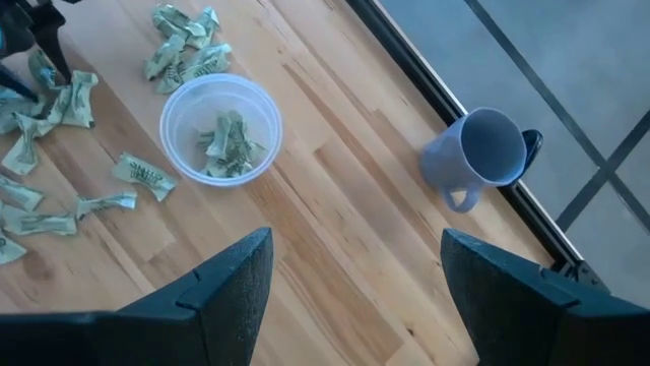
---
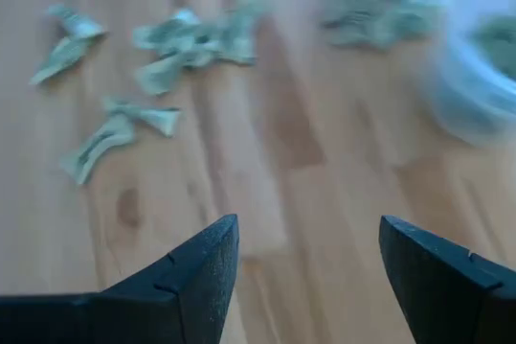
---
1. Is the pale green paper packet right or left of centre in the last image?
left
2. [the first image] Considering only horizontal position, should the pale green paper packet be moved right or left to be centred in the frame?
right
